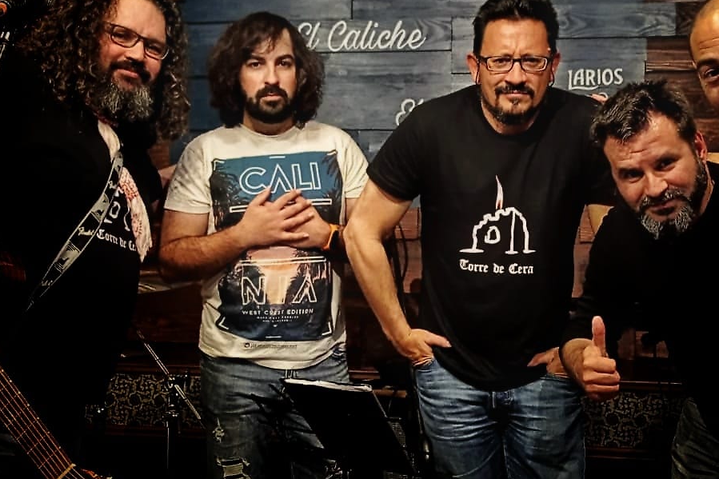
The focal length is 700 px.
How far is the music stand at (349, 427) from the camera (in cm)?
196.7
